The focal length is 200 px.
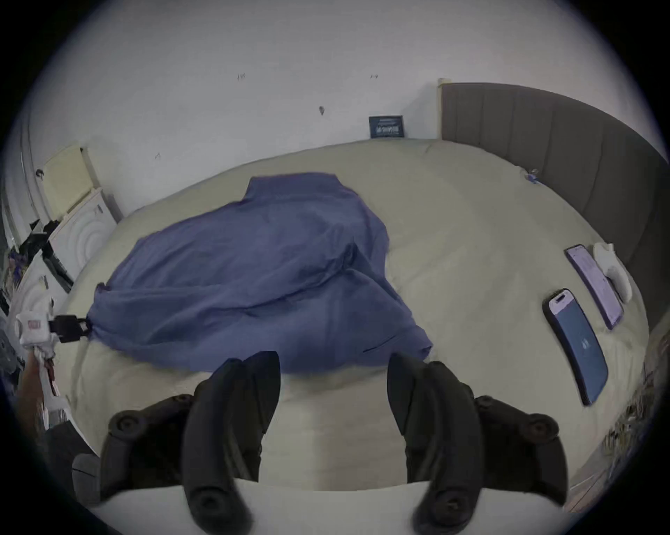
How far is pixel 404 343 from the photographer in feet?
0.548

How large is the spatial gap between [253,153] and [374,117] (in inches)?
24.86

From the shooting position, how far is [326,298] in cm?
21.2

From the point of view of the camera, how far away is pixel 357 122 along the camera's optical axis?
2.634 feet

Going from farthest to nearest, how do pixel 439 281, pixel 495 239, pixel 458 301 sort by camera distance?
1. pixel 495 239
2. pixel 439 281
3. pixel 458 301

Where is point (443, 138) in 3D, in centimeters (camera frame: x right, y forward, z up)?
(53.5, 75.3, 63.7)

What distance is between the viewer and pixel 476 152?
483 millimetres

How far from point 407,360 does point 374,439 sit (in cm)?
7.7

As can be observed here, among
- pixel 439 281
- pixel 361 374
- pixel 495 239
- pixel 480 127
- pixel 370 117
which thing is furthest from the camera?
pixel 370 117

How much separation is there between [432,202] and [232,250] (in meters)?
0.344

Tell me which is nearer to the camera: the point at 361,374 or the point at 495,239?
the point at 361,374

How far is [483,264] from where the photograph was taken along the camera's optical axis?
20.1 cm

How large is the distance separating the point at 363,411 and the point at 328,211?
0.253 meters

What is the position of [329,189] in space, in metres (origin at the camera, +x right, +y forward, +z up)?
(-0.009, 0.349, 0.144)

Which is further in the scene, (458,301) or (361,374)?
(458,301)

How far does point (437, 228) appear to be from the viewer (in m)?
0.259

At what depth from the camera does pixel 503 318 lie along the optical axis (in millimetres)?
152

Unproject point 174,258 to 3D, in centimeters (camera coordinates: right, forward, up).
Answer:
(-30.7, 29.9, 1.7)

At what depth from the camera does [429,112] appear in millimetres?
742

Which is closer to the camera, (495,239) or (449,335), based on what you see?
(449,335)

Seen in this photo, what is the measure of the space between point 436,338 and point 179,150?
1324mm

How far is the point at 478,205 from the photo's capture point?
28.4cm

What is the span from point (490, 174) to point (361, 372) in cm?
53.5
